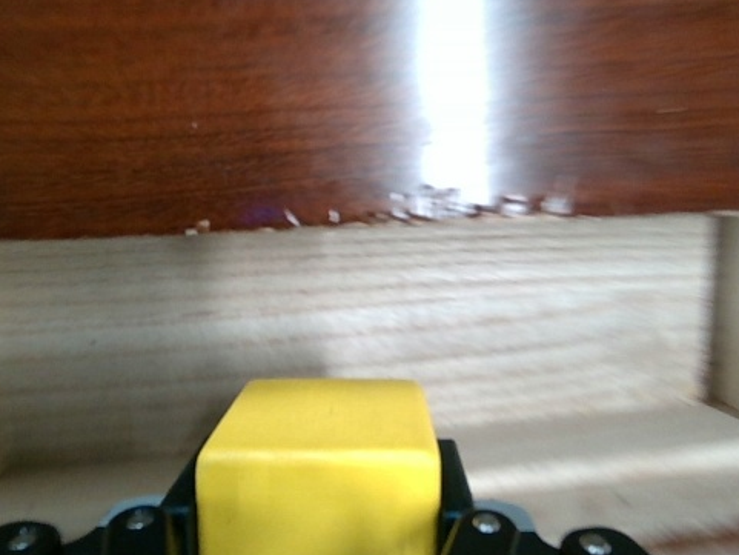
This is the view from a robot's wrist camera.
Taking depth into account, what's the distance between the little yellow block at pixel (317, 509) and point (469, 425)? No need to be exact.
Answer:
14 centimetres or so.
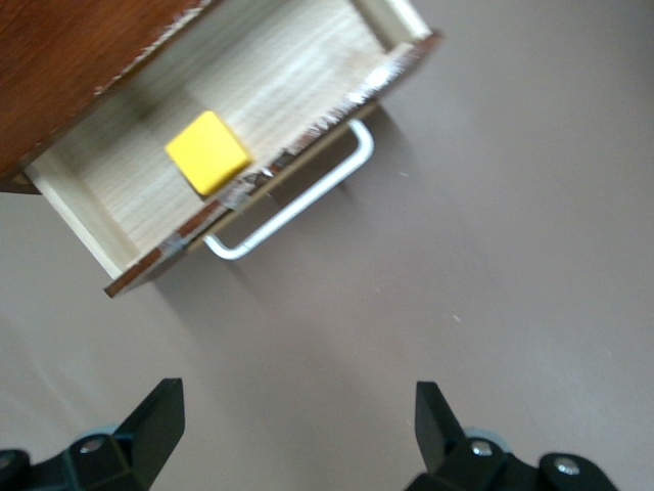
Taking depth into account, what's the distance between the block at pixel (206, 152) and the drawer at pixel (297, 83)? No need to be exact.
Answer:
11 centimetres or so.
